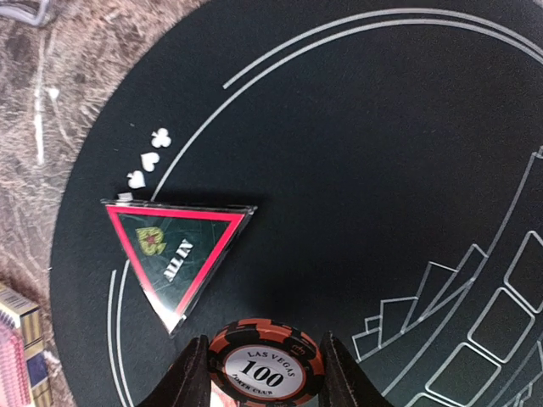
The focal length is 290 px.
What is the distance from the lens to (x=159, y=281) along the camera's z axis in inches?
4.50

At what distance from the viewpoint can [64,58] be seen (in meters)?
0.127

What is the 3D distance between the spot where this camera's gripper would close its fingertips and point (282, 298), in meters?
0.031

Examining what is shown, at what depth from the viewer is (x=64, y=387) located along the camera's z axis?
0.451ft

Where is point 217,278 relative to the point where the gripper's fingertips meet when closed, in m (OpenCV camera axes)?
(-0.020, -0.019, 0.029)

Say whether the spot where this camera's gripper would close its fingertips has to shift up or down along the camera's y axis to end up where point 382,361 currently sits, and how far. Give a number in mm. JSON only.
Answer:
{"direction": "down", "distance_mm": 25}

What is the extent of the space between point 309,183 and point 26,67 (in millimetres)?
190

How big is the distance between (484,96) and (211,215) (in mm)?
144

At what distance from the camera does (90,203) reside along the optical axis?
126 mm

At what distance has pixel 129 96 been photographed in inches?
4.84

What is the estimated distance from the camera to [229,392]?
0.087 m

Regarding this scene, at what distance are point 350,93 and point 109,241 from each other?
0.428 ft

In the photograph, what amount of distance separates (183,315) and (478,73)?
0.183 metres

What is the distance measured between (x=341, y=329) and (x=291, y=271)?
3.6 cm

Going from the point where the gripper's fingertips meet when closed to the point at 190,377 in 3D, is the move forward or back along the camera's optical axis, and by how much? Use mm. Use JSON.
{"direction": "back", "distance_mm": 24}

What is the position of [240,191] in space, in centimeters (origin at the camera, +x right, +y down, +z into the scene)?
(-1.0, -0.5, 12.1)

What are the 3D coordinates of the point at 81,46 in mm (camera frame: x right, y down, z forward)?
(-104, -90, 126)

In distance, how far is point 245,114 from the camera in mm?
119

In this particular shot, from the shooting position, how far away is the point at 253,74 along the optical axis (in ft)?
0.388

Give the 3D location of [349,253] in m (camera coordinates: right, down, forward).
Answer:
(0.036, 0.021, 0.118)

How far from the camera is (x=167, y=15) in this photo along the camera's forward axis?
122mm
